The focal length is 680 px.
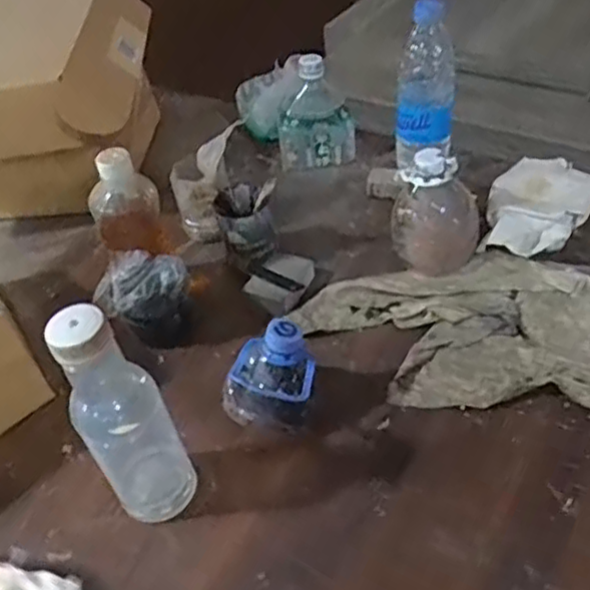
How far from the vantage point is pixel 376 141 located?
36.63 inches

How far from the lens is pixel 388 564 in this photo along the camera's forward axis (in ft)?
1.69

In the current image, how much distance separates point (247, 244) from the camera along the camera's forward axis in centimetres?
74.7

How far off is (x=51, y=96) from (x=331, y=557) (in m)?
0.54

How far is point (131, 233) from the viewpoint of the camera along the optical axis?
68.3cm

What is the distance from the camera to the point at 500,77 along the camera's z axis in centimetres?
110.2

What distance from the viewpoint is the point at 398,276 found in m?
0.72

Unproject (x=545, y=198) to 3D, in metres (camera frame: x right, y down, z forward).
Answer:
(0.256, -0.098, 0.690)

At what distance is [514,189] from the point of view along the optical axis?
2.366 feet

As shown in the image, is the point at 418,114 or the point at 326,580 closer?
the point at 326,580

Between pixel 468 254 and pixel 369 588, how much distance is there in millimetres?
355

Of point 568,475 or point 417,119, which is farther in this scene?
point 417,119

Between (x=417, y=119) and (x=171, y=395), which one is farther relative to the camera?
(x=417, y=119)

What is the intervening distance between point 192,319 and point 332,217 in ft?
0.70

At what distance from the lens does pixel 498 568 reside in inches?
19.66

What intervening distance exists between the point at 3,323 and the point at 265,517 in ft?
0.94

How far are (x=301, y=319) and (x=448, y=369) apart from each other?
0.16 metres

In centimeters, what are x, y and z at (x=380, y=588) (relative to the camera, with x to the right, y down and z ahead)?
(6.3, 21.7, 50.1)

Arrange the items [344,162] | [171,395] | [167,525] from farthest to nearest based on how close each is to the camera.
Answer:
1. [344,162]
2. [171,395]
3. [167,525]

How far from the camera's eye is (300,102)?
0.88 metres

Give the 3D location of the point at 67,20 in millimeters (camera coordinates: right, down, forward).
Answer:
(-272, -328, 813)

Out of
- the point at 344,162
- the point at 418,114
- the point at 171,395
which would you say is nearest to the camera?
the point at 171,395

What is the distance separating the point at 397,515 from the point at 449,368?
0.526 feet
